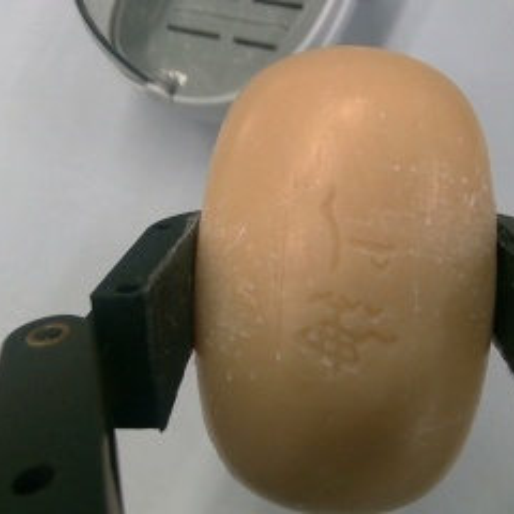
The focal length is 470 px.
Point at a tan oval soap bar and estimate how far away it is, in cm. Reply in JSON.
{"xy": [345, 243], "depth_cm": 7.9}
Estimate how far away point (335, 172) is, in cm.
8.0
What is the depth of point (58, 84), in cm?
20.1
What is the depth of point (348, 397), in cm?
7.9
